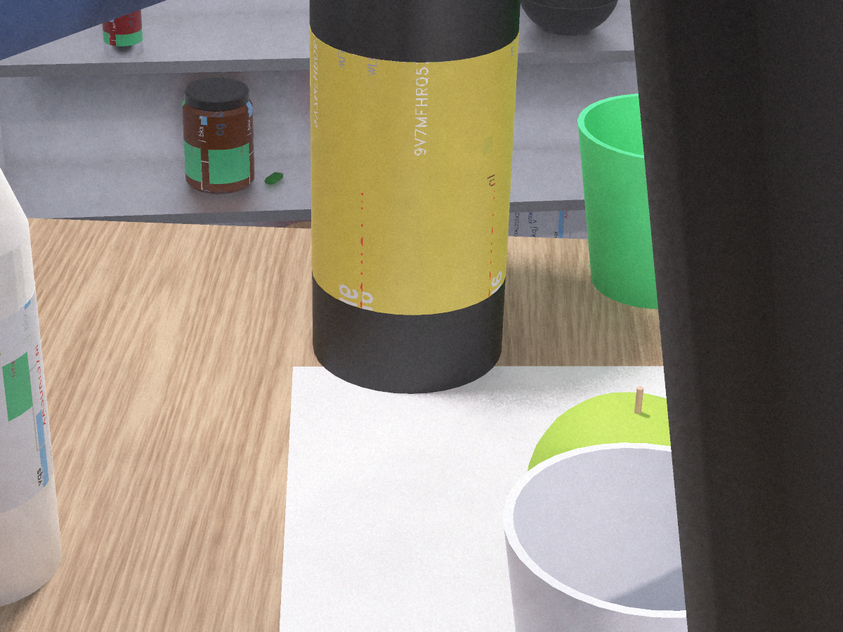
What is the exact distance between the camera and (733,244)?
0.24 m

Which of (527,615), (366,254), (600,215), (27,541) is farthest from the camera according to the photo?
(600,215)

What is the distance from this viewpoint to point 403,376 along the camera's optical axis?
734 mm

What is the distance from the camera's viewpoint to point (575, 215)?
2.21 metres

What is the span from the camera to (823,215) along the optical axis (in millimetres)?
226

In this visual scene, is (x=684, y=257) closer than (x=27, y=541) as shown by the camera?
Yes

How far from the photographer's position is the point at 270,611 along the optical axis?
606mm

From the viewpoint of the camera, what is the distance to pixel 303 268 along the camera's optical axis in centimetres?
84.1

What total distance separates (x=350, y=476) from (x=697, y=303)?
0.44 metres

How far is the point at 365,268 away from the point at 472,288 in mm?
48

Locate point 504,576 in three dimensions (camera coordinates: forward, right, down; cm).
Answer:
(62.7, 3.1, 9.8)

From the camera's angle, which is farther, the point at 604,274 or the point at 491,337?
the point at 604,274

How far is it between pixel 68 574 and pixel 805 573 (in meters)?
0.42

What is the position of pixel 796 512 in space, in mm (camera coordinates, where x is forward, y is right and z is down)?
(247, 55, 29)

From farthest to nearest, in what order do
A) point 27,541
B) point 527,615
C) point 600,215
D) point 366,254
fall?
point 600,215
point 366,254
point 27,541
point 527,615

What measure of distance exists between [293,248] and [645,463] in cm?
36.2

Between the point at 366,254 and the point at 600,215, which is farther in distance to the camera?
the point at 600,215

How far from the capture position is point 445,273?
2.337ft

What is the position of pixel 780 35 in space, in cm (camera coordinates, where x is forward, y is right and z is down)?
(21.9, 4.7, -3.7)

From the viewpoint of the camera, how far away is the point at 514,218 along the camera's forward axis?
2224 millimetres

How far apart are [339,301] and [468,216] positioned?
0.07 m

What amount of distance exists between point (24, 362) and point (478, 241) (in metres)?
0.22

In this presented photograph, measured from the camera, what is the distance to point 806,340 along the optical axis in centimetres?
23.5
